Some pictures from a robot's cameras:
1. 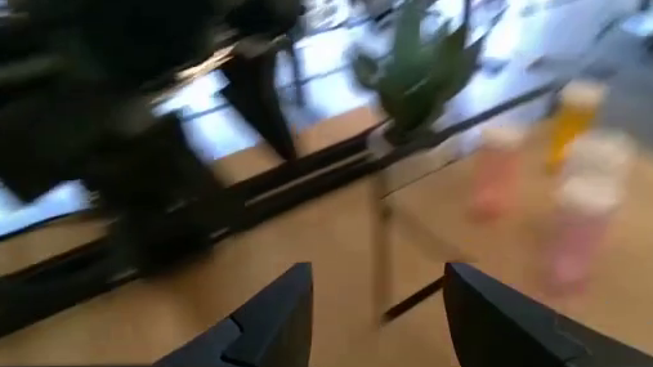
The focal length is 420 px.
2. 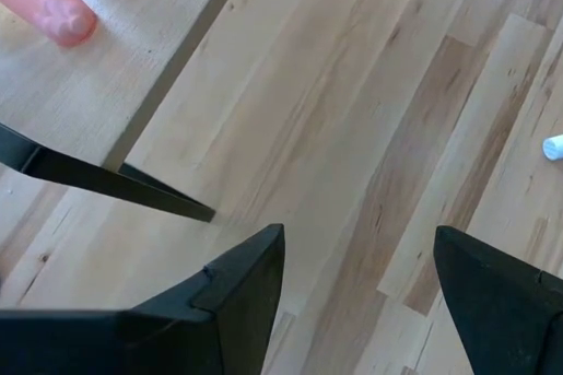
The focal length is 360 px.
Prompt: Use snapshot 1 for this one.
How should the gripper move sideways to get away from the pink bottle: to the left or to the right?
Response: left

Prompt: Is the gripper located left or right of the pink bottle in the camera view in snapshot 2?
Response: right

